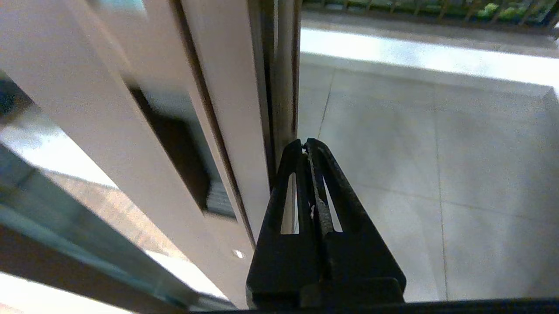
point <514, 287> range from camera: 40 in
